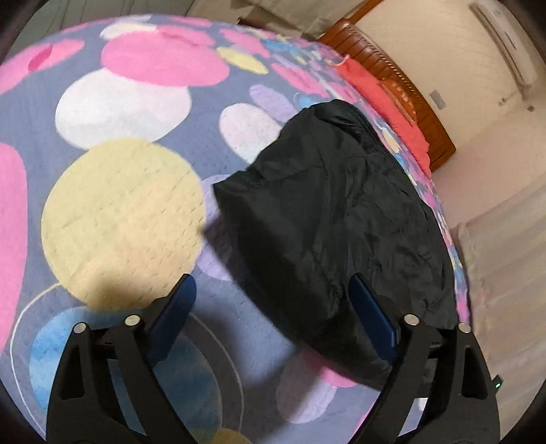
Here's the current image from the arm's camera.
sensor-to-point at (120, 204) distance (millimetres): 98
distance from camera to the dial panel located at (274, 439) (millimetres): Not in the image.
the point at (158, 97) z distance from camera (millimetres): 143
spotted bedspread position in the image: (123, 219)
